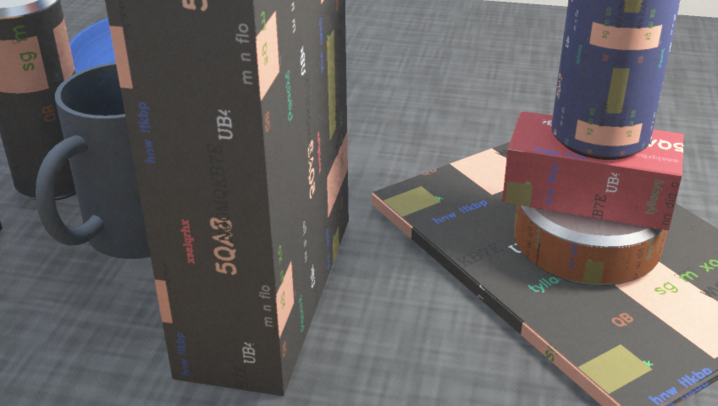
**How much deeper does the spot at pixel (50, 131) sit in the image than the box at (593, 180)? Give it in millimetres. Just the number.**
78

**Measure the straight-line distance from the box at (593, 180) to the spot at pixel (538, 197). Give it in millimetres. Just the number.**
32

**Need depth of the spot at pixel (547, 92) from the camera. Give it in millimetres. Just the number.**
704

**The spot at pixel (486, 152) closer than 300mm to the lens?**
no

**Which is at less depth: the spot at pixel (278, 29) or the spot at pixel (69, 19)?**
spot at pixel (278, 29)

